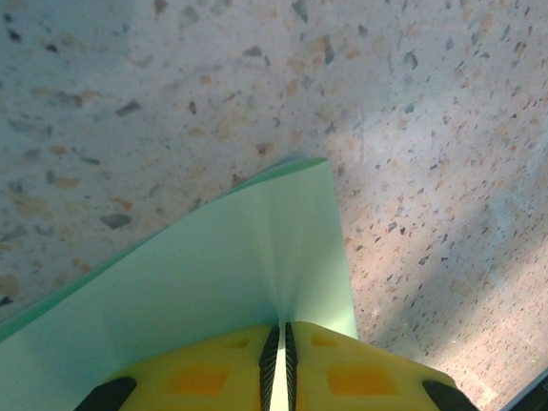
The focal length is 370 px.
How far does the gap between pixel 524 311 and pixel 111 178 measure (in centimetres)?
23.0

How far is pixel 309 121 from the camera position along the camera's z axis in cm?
6.9

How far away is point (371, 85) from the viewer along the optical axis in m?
0.072

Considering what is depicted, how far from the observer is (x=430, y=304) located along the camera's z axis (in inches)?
5.29

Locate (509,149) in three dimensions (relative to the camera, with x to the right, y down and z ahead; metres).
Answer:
(0.072, -0.017, 0.113)

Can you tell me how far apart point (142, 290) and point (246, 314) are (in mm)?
25

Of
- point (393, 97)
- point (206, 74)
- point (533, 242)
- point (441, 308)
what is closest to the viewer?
point (206, 74)

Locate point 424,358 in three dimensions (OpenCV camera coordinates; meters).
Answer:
(0.064, 0.064, 0.156)

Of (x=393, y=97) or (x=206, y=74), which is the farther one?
(x=393, y=97)

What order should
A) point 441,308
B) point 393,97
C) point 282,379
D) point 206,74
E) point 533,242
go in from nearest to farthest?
point 206,74 → point 393,97 → point 282,379 → point 441,308 → point 533,242

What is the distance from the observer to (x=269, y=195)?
7.1 cm

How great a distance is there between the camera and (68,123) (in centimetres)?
4.8

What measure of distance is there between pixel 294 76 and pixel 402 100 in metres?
0.029

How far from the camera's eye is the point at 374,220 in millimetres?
93

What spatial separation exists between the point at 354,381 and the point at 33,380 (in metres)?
0.055

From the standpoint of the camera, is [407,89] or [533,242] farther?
[533,242]

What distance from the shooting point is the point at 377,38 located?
0.224 feet

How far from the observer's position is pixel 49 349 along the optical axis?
6.1cm

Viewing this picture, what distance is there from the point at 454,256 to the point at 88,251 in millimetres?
114

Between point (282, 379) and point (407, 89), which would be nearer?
point (407, 89)

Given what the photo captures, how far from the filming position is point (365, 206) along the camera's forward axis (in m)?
0.089

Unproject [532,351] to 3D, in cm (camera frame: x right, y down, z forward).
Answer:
(18.3, 10.3, 26.1)
